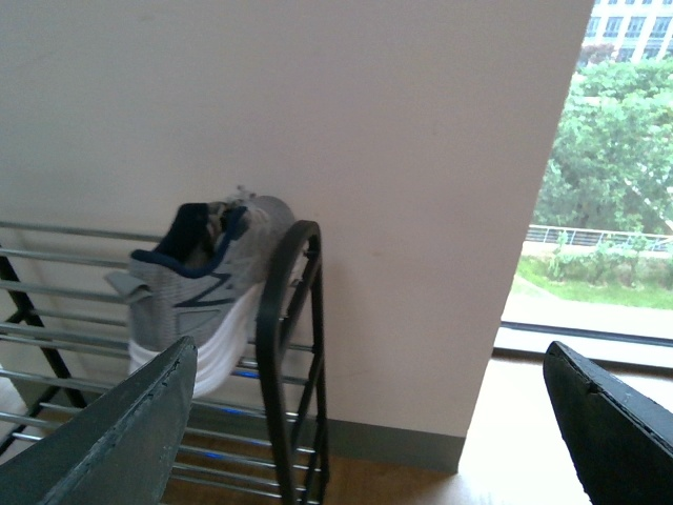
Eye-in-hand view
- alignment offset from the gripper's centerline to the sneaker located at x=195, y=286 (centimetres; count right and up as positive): -11.7, -11.0
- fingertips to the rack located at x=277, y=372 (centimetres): 22.9
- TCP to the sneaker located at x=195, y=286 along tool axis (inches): 7.5
